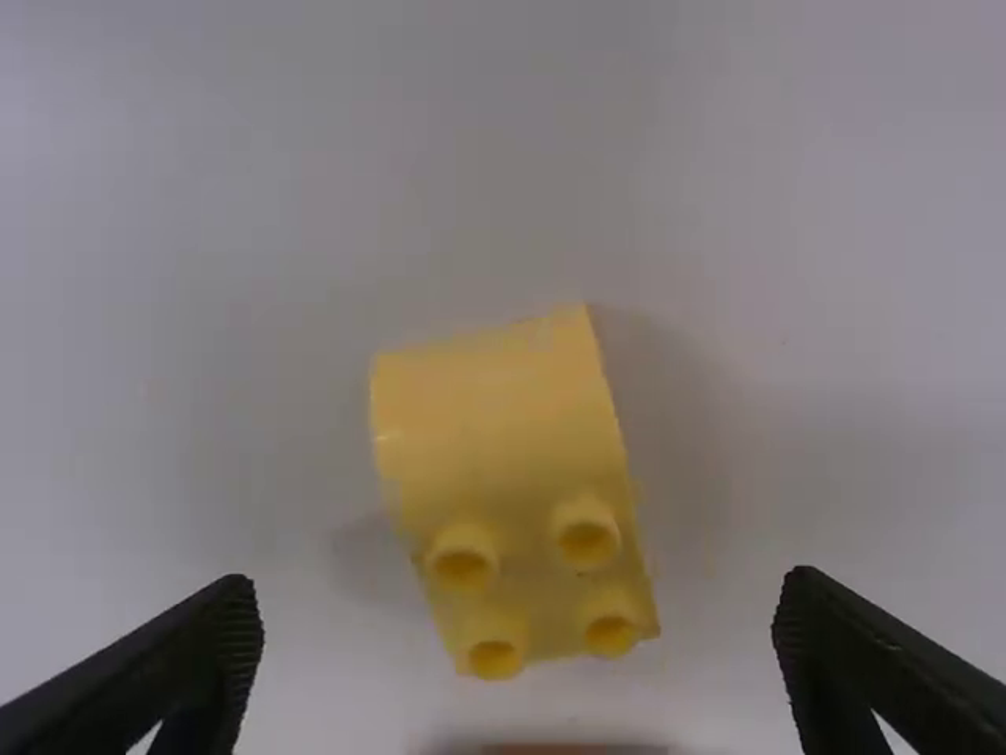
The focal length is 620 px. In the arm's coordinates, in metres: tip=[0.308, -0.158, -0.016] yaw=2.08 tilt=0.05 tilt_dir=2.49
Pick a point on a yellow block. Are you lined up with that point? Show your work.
Yellow block: at (511, 456)
Going straight down, the gripper lands at: (519, 606)
Gap right in the picture ≈ -0.001 m
Gap up in the picture ≈ 0.029 m
Picture right, in the arm's axes = (cos(yaw), sin(yaw)) = (cos(2.08), sin(2.08)) = (-0.487, 0.873)
Picture up, in the arm's axes = (-sin(yaw), cos(yaw)) = (-0.873, -0.487)
Move = gap right × picture right + gap up × picture up = -0.001 × (-0.487, 0.873) + 0.029 × (-0.873, -0.487) = (-0.025, -0.015) m
New position = tip + move = (0.308, -0.158) + (-0.025, -0.015) = (0.283, -0.173) m
Distance to move = √((-0.025)² + (-0.015)²) = 0.029 m
Lined up (within 0.02 m)? 0.029 ≥ 0.02, so no
